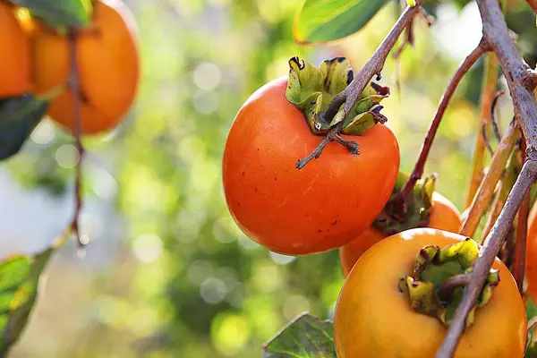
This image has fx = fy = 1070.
The length of the tree branch at 439,115 is about 3.1 inches.
Seen from the camera, the tree branch at 439,115 lies at a depth of 18.7 inches.
The estimated width of the green calyx leaf at 325,90 is 1.8 inches.
From the image, the width of the persimmon at 309,189 is estimated at 2.7 inches.
The green calyx leaf at 325,90 has a depth from the camera of 18.4 inches.
From where the picture was taken, the persimmon at 309,189 is about 17.1 inches away.
